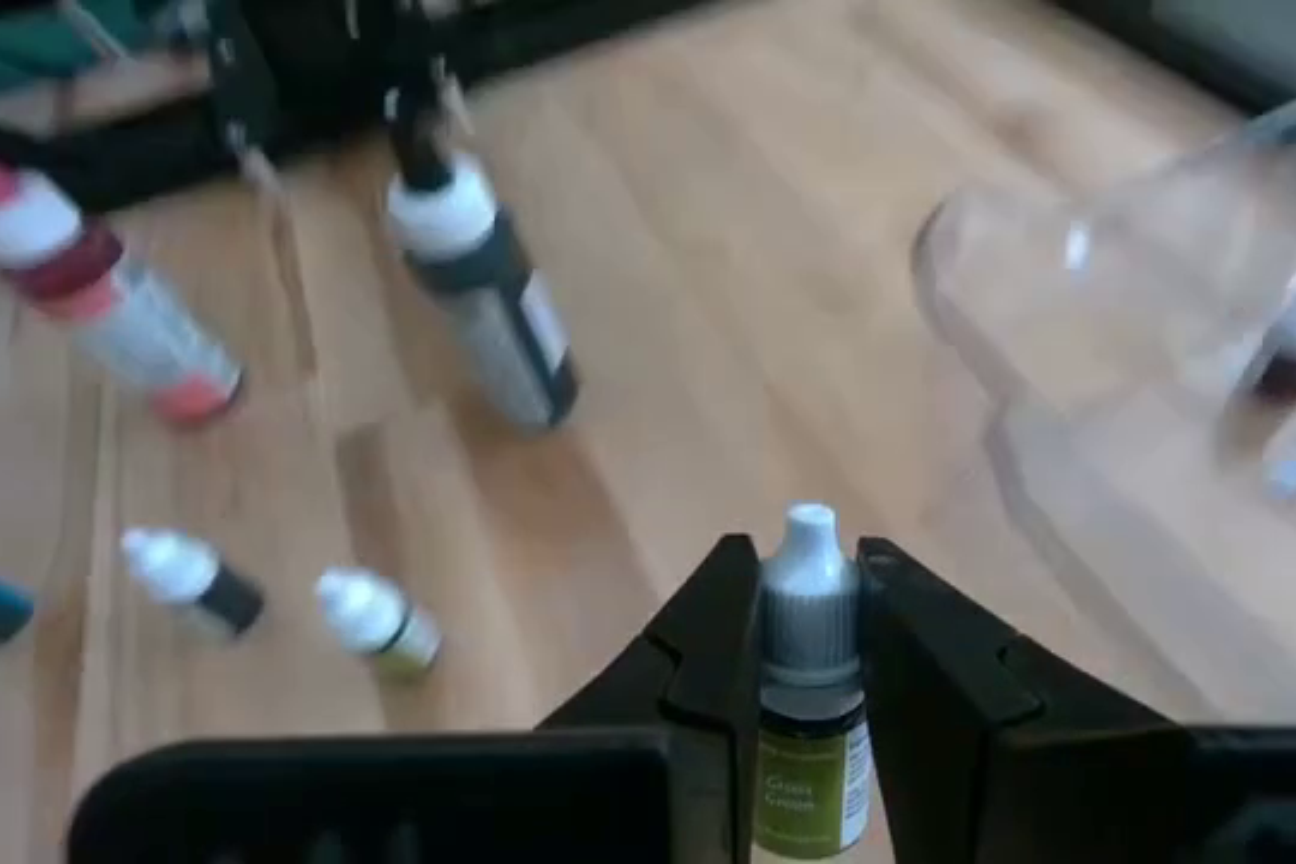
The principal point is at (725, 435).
1. Where in 3D space is the small bottle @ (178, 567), relative to the camera? Use the camera axes x right, y down, z forward and give the answer in centimeters.
(-16.2, 3.9, 22.3)
